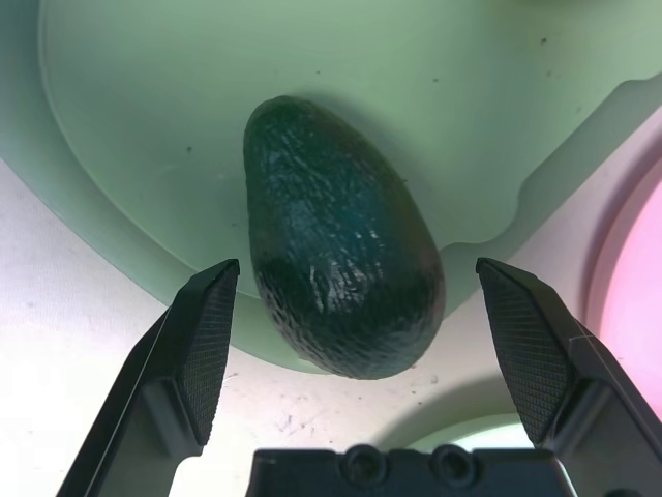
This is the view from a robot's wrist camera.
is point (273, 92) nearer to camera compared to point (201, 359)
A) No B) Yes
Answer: A
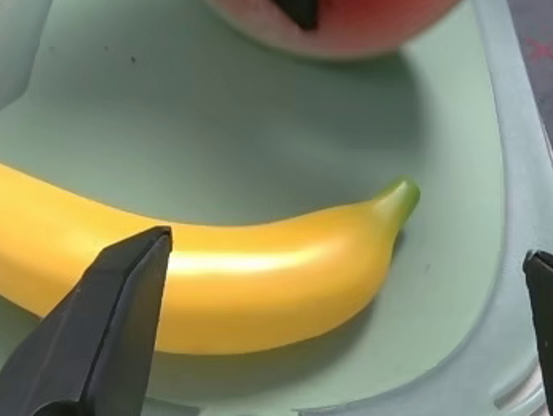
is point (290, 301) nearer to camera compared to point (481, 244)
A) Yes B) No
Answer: A
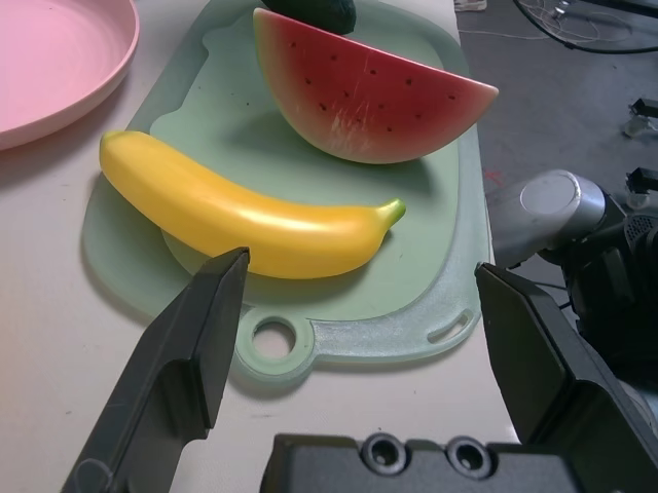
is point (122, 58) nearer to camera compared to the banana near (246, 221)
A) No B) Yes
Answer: A
